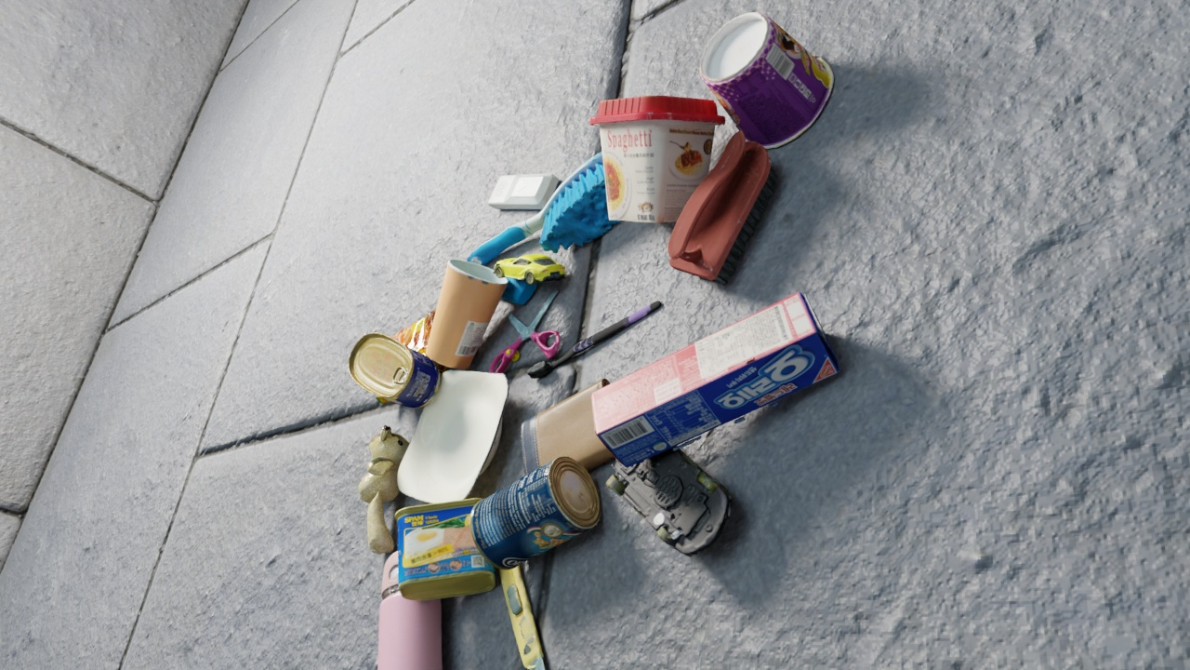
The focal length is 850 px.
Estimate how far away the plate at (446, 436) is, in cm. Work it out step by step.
Edges: (482, 371), (428, 503)
True size across the line of sight ≈ 16.8 cm
Size in the image = √((482 - 428)² + (503 - 371)²) = 143 px
Distance = focal length · true size / size in the image = 850 · 16.8 / 143 = 99.9 cm
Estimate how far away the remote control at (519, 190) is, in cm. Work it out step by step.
Edges: (491, 192), (553, 192)
True size across the line of sight ≈ 8.4 cm
Size in the image = 553 - 491 = 62 px
Distance = focal length · true size / size in the image = 850 · 8.4 / 62 = 115.2 cm
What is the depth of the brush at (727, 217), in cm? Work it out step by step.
Edges: (756, 142), (690, 274)
True size across the line of sight ≈ 14.4 cm
Size in the image = √((756 - 690)² + (274 - 142)²) = 148 px
Distance = focal length · true size / size in the image = 850 · 14.4 / 148 = 82.7 cm
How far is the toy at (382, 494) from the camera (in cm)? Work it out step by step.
Edges: (388, 425), (371, 551)
True size across the line of sight ≈ 15.6 cm
Size in the image = √((388 - 371)² + (551 - 425)²) = 127 px
Distance = focal length · true size / size in the image = 850 · 15.6 / 127 = 104.4 cm
